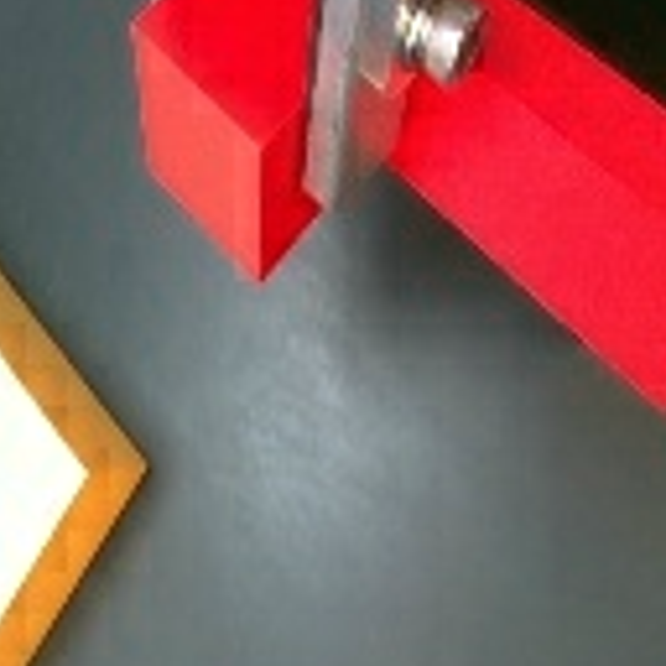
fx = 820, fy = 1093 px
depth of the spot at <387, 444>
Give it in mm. 276
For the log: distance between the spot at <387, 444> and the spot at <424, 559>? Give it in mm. 29
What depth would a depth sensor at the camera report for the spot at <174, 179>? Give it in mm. 166
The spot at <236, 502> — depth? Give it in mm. 282
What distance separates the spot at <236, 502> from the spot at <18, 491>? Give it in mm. 76
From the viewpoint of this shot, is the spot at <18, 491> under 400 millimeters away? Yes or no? yes
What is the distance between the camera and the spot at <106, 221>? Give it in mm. 296
